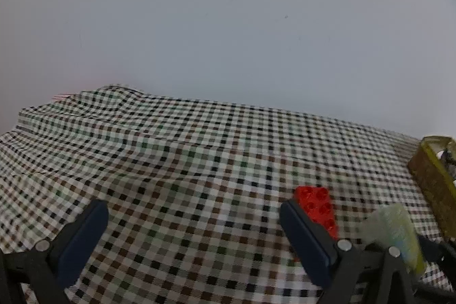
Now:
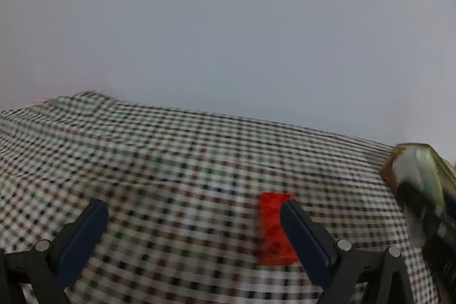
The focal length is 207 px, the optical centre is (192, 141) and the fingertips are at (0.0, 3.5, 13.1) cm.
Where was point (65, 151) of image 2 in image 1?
[91, 146]
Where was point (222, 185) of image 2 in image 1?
[256, 178]
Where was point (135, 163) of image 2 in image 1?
[165, 157]
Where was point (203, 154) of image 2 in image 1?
[235, 147]
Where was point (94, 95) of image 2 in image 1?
[119, 89]
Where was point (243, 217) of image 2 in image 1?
[278, 212]
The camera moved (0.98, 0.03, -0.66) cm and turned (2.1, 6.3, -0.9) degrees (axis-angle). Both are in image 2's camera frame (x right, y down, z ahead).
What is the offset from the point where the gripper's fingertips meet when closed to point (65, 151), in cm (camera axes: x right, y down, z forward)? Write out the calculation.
Same point in image 1: (91, 146)
Lens distortion: too large to triangulate
Estimated depth ≈ 21.4 cm
Right of the camera ≈ -15.1 cm
Down from the camera ≈ 1.1 cm
Offset = (right, down, depth) - fingertips = (-15.1, 1.1, 21.4) - (0.0, 3.5, 13.1) = (-15.1, -2.4, 8.3) cm
Is that point where the fingertips would close? no
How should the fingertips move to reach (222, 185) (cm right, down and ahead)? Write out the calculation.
Same point in image 1: (256, 178)
Lens distortion: too large to triangulate
Estimated depth ≈ 19.5 cm
Right of the camera = (x - centre x) · depth / focal length = (222 - 192) · 19.5 / 207 = 2.8 cm
Down from the camera = (y - centre y) · depth / focal length = (185 - 141) · 19.5 / 207 = 4.1 cm
Offset = (right, down, depth) - fingertips = (2.8, 4.1, 19.5) - (0.0, 3.5, 13.1) = (2.8, 0.6, 6.4) cm
Is that point where the fingertips would close? no
